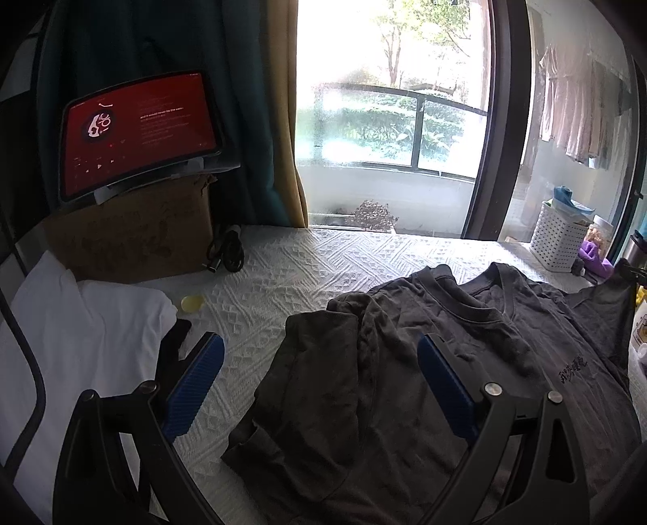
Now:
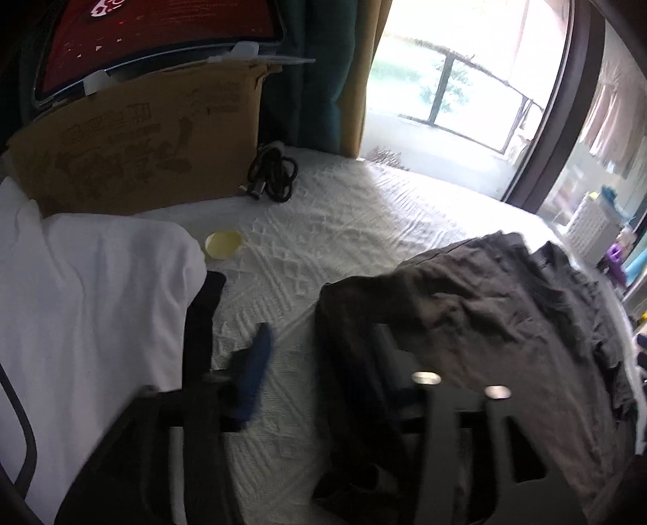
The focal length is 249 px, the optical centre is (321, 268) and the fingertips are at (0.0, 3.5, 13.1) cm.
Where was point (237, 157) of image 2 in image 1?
[199, 244]
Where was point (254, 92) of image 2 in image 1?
[202, 198]
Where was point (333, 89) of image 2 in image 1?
[266, 179]
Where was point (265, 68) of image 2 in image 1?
[206, 180]
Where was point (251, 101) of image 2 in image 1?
[201, 206]
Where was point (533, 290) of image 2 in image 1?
[458, 316]
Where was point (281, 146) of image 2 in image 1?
[237, 228]
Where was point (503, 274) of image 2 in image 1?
[425, 305]
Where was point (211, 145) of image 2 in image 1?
[181, 237]
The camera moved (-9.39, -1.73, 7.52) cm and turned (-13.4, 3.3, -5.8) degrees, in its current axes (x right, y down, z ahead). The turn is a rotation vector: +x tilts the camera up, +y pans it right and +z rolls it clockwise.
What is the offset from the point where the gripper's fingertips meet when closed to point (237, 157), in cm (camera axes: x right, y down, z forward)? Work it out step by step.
In image 1: (199, 244)
Lens distortion: too large to triangulate
Depth by eye ~ 19.6 cm
Right of the camera ~ -7.4 cm
Down from the camera ~ -9.8 cm
Offset = (right, down, depth) - fingertips = (-7.4, -9.8, 19.6) - (0.0, 3.5, 13.1) = (-7.4, -13.3, 6.5) cm
If I closed now, would that point be between the fingertips? no
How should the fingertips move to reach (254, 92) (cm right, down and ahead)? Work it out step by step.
In image 1: (202, 198)
Lens distortion: too large to triangulate
Depth by eye ~ 15.7 cm
Right of the camera ~ -5.3 cm
Down from the camera ~ -14.0 cm
Offset = (right, down, depth) - fingertips = (-5.3, -14.0, 15.7) - (0.0, 3.5, 13.1) = (-5.3, -17.5, 2.6) cm
If I closed now, would that point be between the fingertips? no
